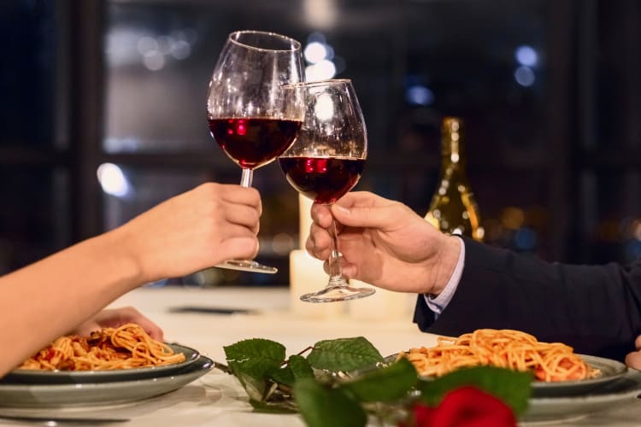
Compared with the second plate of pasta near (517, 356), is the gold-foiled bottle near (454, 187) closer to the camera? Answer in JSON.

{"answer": false}

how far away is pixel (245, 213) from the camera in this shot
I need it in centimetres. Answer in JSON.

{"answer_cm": 127.3}

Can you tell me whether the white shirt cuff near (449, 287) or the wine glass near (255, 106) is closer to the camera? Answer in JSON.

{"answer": "wine glass"}

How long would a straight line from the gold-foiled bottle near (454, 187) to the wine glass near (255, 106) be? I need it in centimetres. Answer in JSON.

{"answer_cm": 58.4}

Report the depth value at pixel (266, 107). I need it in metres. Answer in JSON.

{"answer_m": 1.406}

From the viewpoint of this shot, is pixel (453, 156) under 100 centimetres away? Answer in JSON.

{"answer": false}

